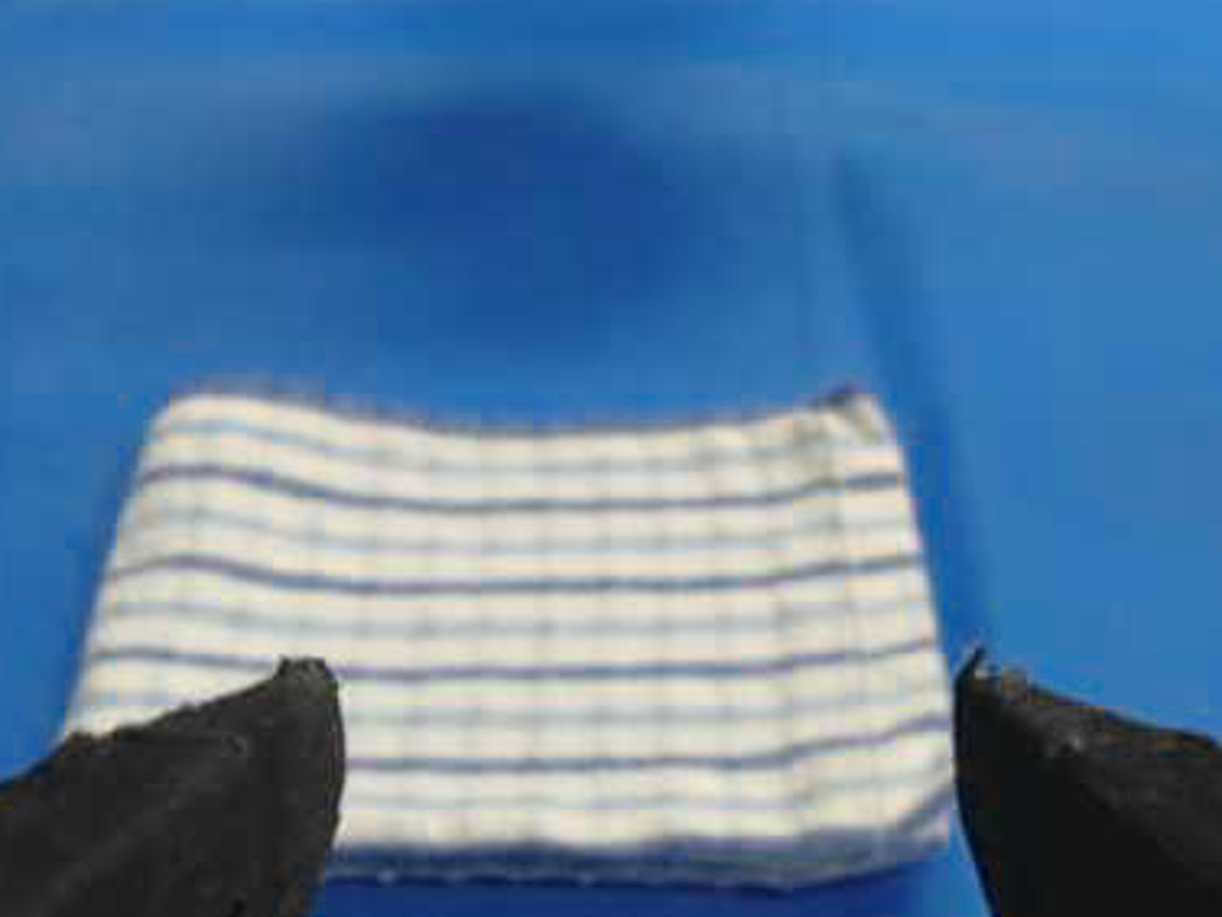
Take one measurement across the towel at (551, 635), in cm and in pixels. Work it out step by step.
True size ~ 18.2 cm
Endpoints: (89, 633), (938, 638)
Apparent size = sqrt((938 - 89)**2 + (638 - 633)**2) = 849 px
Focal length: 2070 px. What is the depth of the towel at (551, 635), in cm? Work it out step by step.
Distance from the camera = focal length * true size / apparent size = 2070 * 18.2 / 849 = 44.4 cm
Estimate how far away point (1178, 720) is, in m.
0.440
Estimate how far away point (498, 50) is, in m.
0.639
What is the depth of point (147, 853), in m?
0.116
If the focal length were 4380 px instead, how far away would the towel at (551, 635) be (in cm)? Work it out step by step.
Distance from the camera = focal length * true size / apparent size = 4380 * 18.2 / 849 = 93.9 cm
